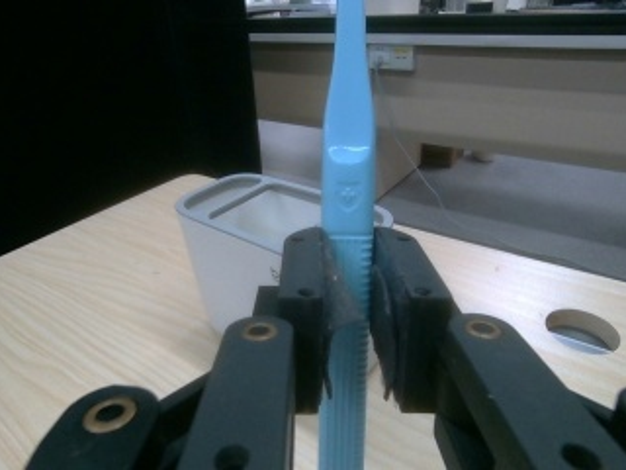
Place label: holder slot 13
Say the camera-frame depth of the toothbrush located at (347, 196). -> about 9.5 cm
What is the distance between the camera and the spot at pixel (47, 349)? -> about 34.2 cm
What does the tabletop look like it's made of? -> Light wood or wood laminate
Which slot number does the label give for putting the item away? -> Slot 13
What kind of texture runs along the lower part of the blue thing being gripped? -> Fine horizontal ridges
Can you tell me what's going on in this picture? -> A dark two-fingered gripper is holding a light blue plastic object with a ridged handle upright above a wooden table, with a pale container behind it.
